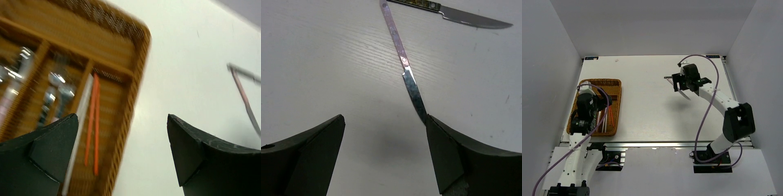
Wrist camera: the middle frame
Is the dark-handled knife at [453, 13] at a distance of less than 50 centimeters from the tips of the gripper fingers? Answer: yes
How big is the sideways gap from the hand to the pink-handled knife at [397, 41], and which way? Tell me briefly. Answer: For the pink-handled knife at [397, 41]: 1.5 centimeters to the right.
Suppose you drive the end effector forward by 30 centimeters. Would you still come up short of the pink-handled knife at [397, 41]? Answer: no
